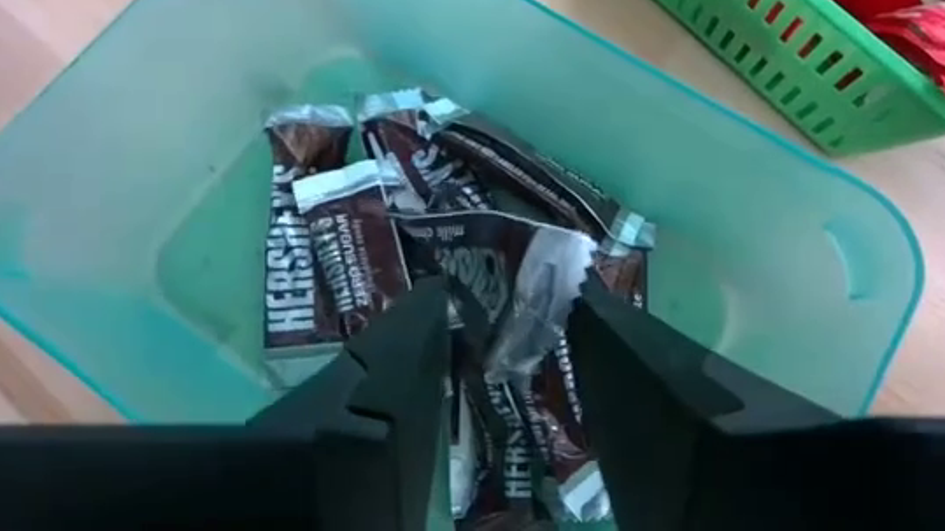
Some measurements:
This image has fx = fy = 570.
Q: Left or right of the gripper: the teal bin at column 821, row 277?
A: right
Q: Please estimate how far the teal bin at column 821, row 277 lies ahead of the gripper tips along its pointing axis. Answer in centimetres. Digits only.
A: 2.2
